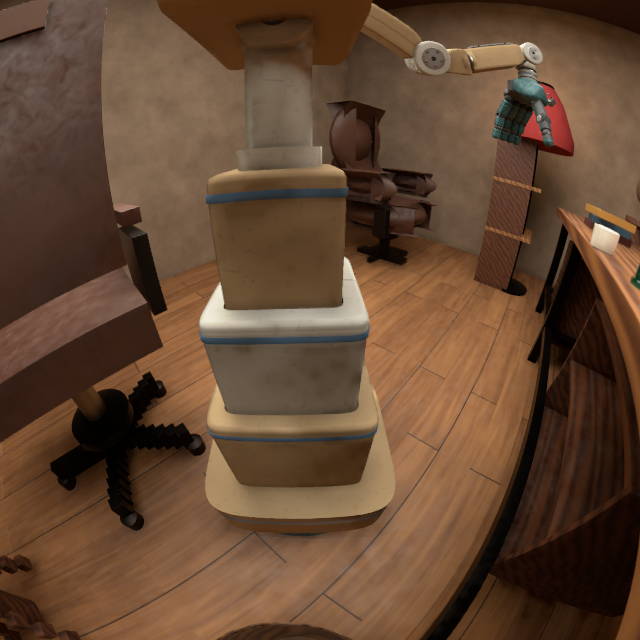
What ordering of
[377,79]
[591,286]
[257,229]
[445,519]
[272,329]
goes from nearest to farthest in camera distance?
1. [257,229]
2. [272,329]
3. [445,519]
4. [591,286]
5. [377,79]

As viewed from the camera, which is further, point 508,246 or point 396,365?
point 508,246

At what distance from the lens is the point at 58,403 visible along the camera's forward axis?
38.9 cm

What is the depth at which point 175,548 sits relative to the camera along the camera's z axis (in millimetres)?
563

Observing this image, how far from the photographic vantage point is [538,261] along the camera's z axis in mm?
2147

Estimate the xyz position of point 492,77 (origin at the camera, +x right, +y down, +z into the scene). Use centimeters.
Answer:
(165.0, -231.9, 156.4)

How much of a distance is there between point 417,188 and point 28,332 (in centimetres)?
266.4

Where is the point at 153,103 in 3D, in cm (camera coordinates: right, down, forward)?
(-124.4, -161.8, 136.8)

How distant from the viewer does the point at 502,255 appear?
181.2 cm

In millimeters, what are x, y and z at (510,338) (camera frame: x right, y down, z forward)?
(1157, 112, 1417)

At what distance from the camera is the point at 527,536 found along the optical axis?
17.76 inches

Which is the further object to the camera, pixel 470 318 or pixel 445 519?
pixel 470 318

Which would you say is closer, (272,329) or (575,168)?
(272,329)

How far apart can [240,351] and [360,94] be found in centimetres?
357.4

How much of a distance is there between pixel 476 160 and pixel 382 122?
118.0 centimetres

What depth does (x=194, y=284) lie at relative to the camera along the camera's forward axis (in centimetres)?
200.5

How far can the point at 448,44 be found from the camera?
1610 millimetres

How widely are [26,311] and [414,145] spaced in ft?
10.862

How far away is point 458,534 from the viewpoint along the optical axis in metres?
0.606

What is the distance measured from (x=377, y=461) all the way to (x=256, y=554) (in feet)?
1.500

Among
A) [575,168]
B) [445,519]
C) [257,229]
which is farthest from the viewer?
[575,168]

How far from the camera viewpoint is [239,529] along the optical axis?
25.69 inches

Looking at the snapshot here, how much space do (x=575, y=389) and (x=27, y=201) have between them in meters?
1.362
